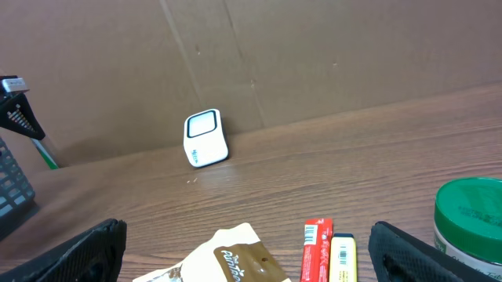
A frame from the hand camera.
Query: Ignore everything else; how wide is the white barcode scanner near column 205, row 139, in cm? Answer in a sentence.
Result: The real-world width of the white barcode scanner near column 205, row 139 is close to 9.2 cm.
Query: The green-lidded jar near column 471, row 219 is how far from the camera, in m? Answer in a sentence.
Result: The camera sees the green-lidded jar near column 471, row 219 at a depth of 0.175 m.
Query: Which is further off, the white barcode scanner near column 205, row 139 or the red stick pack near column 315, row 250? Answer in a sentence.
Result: Measured from the camera, the farther of the white barcode scanner near column 205, row 139 and the red stick pack near column 315, row 250 is the white barcode scanner.
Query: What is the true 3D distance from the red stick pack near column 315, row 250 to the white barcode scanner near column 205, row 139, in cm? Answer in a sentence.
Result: The 3D distance between the red stick pack near column 315, row 250 and the white barcode scanner near column 205, row 139 comes to 33.2 cm.
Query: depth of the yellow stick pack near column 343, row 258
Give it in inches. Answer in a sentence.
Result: Looking through the camera, the yellow stick pack near column 343, row 258 is about 10.1 in away.
